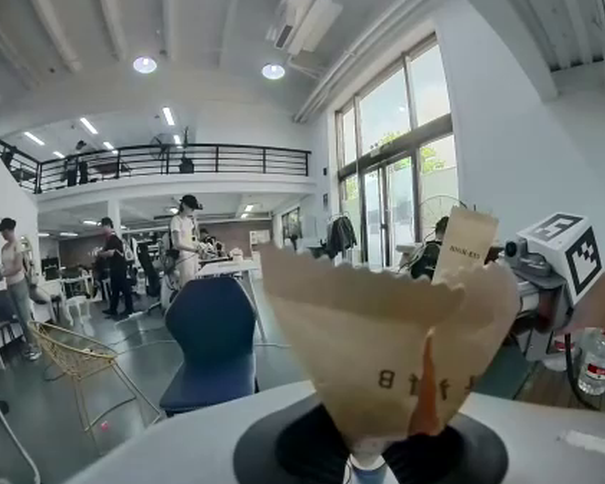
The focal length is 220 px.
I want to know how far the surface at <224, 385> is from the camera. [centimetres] about 79.2 centimetres
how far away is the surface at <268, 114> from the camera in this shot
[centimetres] about 587.4 centimetres
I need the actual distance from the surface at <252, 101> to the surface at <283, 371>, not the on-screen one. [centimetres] about 645.3 centimetres
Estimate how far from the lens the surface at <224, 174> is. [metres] about 5.529 metres
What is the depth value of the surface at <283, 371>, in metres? about 1.530 metres
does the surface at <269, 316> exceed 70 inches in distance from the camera yes
